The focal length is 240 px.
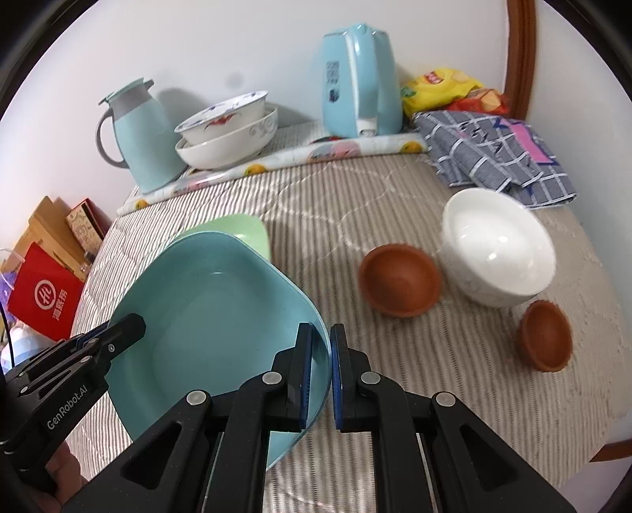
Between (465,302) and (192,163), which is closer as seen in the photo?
(465,302)

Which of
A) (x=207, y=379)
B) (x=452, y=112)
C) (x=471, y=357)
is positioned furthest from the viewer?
(x=452, y=112)

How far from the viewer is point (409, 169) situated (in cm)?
31.9

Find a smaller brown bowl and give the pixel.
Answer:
(545, 335)

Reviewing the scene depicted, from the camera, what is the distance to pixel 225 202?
0.330m

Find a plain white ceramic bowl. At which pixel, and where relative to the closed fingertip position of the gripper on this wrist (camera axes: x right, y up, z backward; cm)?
(497, 248), offset (18.2, 5.7, -7.4)

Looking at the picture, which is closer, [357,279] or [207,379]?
[207,379]

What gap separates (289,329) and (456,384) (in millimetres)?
146

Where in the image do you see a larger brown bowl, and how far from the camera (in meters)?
(399, 279), 0.212 meters

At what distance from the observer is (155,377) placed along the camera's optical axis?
12.7 cm

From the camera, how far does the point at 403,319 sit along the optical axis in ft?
0.662

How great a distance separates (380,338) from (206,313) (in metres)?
0.138

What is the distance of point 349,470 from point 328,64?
500mm

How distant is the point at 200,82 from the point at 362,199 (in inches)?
17.04

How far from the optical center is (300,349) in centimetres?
9.4

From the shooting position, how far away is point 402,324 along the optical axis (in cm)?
20.0

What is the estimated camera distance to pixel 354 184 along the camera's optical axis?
31.1 centimetres

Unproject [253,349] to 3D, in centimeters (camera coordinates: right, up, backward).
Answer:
(-3.9, -4.7, -13.3)

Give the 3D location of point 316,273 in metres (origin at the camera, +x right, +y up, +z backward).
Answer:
(-0.005, -0.005, -0.241)

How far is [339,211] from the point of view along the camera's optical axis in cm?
28.7

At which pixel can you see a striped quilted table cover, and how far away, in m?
[355, 205], 0.288 m
